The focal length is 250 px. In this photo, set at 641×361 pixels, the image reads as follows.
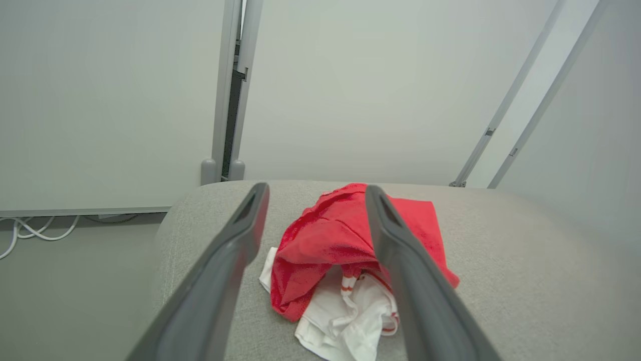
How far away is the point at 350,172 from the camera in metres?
0.935

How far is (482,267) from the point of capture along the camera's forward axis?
358 millimetres

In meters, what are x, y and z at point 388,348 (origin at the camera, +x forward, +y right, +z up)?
(0.219, 0.064, -0.155)

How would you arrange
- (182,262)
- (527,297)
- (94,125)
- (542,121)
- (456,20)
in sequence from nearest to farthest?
(182,262), (527,297), (94,125), (456,20), (542,121)

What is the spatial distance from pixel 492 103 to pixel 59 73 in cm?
139.7

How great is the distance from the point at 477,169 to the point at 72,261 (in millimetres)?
1557

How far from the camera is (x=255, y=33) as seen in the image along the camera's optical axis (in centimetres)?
57.2

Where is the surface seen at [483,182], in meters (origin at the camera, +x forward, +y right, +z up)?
(1.175, 0.802, -0.022)

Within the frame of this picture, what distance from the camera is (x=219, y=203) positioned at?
366 mm

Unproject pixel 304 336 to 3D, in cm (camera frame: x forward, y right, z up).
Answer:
(20.9, -1.3, -13.7)

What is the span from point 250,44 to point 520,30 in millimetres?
981

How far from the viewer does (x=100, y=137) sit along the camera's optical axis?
0.555m

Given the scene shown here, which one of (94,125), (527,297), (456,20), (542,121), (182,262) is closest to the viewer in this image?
(182,262)

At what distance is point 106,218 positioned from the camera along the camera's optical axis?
2.328 ft

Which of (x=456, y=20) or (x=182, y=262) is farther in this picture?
(x=456, y=20)

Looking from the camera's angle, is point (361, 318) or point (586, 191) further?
point (586, 191)

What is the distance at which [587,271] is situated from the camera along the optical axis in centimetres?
42.8

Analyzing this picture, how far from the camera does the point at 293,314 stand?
8.53 inches

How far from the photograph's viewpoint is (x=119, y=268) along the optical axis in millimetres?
595

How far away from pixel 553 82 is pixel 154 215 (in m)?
1.512

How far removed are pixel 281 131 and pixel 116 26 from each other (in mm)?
427

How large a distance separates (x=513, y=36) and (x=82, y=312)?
1516 mm

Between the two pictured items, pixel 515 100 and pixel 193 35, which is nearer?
pixel 193 35
